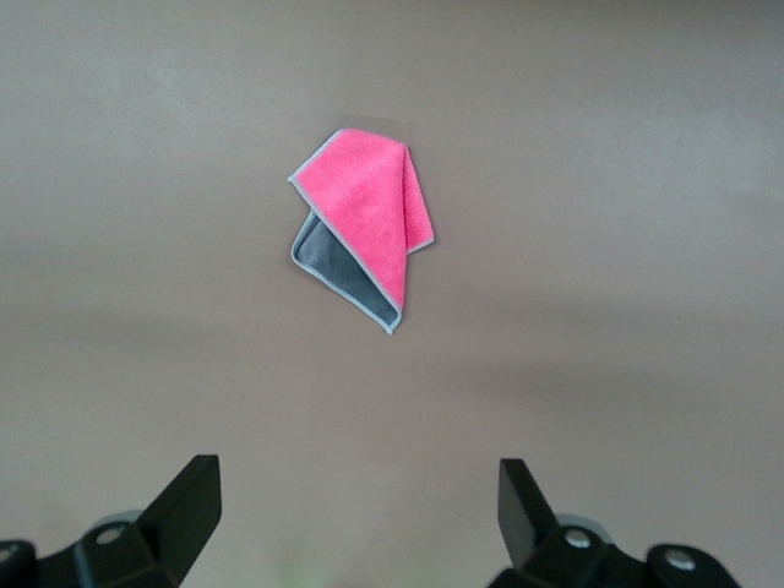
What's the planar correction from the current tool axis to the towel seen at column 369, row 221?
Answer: left: 1.5 cm, up: 10.0 cm
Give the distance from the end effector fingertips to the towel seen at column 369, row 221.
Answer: 40.3 cm
